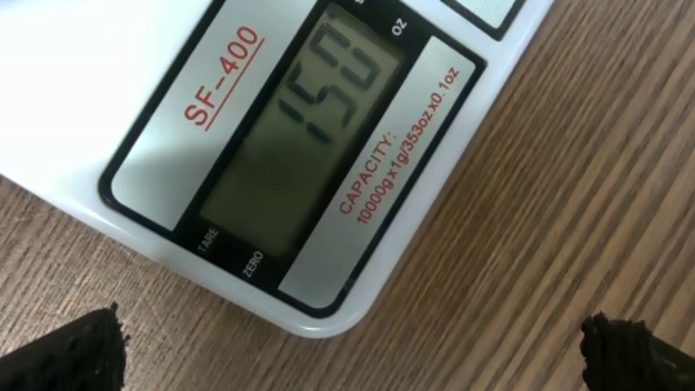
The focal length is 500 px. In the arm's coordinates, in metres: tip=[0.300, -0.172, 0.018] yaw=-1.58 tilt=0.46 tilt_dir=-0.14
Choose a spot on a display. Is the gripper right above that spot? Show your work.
Display: at (268, 193)
Going straight down, the gripper lands at: (359, 318)
Offset right in the picture ≈ -0.019 m
Offset up in the picture ≈ 0.028 m
Picture right, in the arm's axes = (cos(yaw), sin(yaw)) = (cos(-1.58), sin(-1.58)) = (-0.009, -1.000)
Picture up, in the arm's axes = (-sin(yaw), cos(yaw)) = (1.000, -0.009)
Move = offset right × picture right + offset up × picture up = -0.019 × (-0.009, -1.000) + 0.028 × (1.000, -0.009) = (0.028, 0.019) m
New position = tip + move = (0.300, -0.172) + (0.028, 0.019) = (0.328, -0.153) m
Length of the move = √(0.028² + 0.019²) = 0.034 m
Lined up (within 0.02 m)? 0.034 ≥ 0.02, so no
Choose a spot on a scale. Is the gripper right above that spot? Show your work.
Scale: at (231, 85)
Going straight down, the gripper lands at: (359, 318)
Offset right in the picture ≈ -0.026 m
Offset up in the picture ≈ 0.049 m
Picture right, in the arm's axes = (cos(yaw), sin(yaw)) = (cos(-1.58), sin(-1.58)) = (-0.009, -1.000)
Picture up, in the arm's axes = (-sin(yaw), cos(yaw)) = (1.000, -0.009)
Move = offset right × picture right + offset up × picture up = -0.026 × (-0.009, -1.000) + 0.049 × (1.000, -0.009) = (0.049, 0.026) m
New position = tip + move = (0.300, -0.172) + (0.049, 0.026) = (0.349, -0.146) m
Length of the move = √(0.049² + 0.026²) = 0.055 m
Lined up (within 0.02 m)? 0.055 ≥ 0.02, so no
